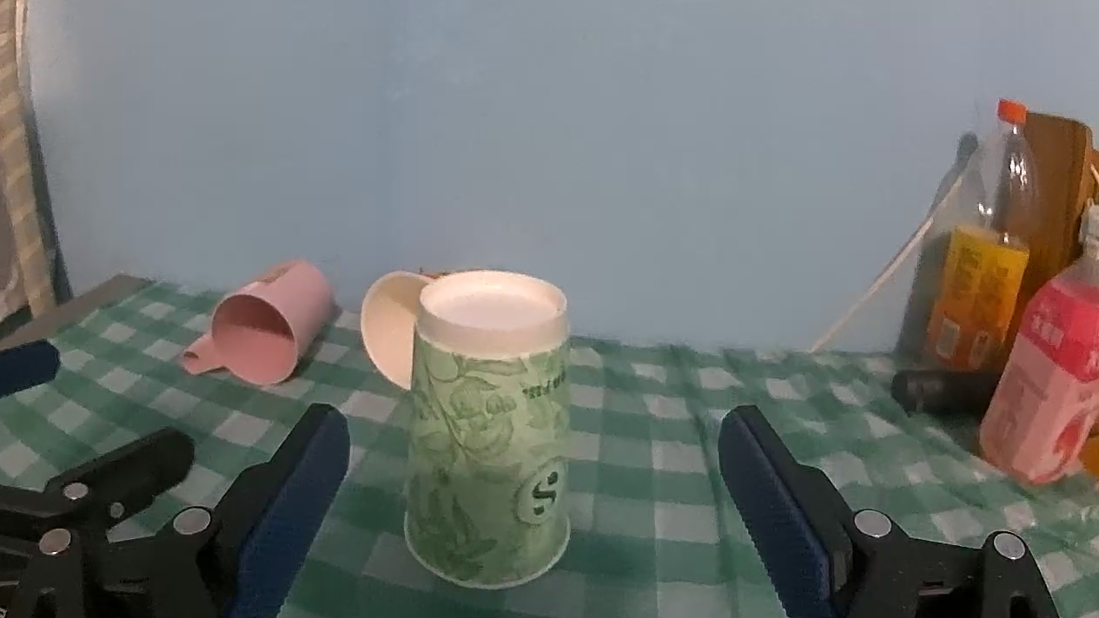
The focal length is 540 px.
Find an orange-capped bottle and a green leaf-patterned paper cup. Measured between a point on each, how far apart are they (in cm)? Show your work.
Orange-capped bottle: pixel (983, 265), depth ~ 33.9 cm
Green leaf-patterned paper cup: pixel (490, 438), depth ~ 19.4 cm
Offset across the image ~ 40.7 cm
Depth offset = 33.9 - 19.4 = 14.5 cm
Distance = sqrt(offset across the image**2 + depth offset**2) = sqrt(40.7**2 + 14.5**2) = 43.2 cm
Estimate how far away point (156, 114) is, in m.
0.45
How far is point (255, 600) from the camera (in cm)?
6.1
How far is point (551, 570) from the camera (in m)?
0.23
